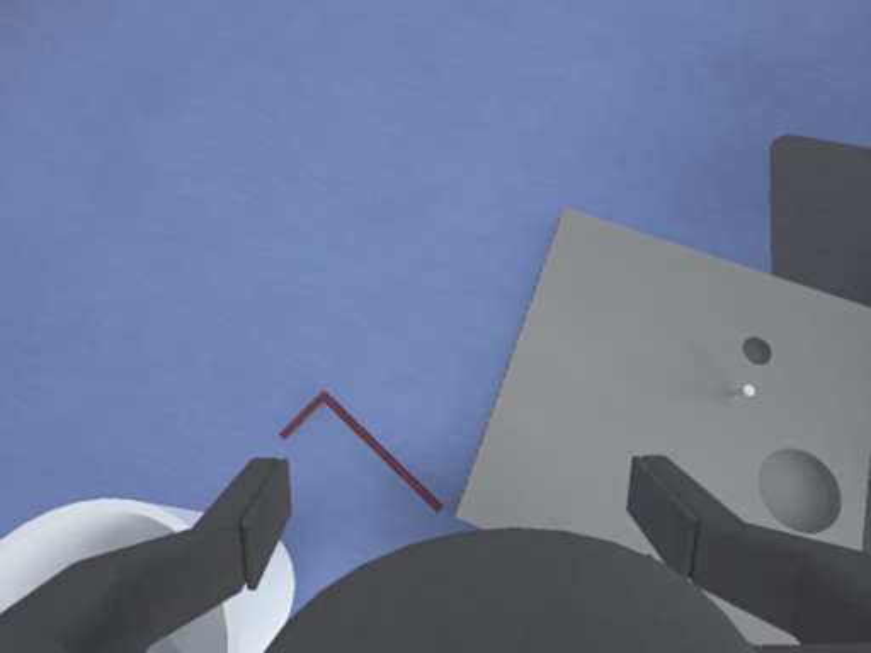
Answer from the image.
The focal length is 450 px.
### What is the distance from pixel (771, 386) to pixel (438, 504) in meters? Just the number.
0.176

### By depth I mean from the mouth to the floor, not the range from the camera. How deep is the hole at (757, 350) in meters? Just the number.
0.007

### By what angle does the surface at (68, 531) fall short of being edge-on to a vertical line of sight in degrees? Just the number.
8

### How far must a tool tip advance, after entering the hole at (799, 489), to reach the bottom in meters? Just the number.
0.007

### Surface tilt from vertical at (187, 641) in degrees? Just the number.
90

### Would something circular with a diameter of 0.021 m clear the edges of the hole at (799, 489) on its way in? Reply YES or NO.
YES

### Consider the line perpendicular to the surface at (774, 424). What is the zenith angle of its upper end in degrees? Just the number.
0

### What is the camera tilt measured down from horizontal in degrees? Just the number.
72

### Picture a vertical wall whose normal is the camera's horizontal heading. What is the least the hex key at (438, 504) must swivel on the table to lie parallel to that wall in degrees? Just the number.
42

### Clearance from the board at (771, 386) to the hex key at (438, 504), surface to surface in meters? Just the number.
0.006

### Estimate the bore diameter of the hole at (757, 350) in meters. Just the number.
0.015

